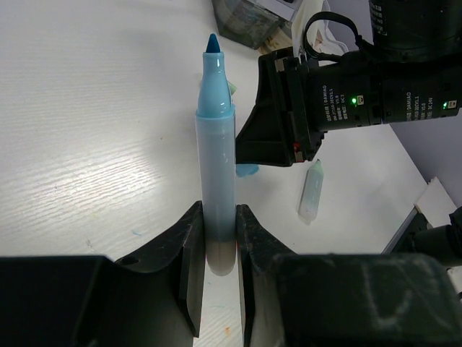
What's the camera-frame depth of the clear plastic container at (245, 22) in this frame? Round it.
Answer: 40cm
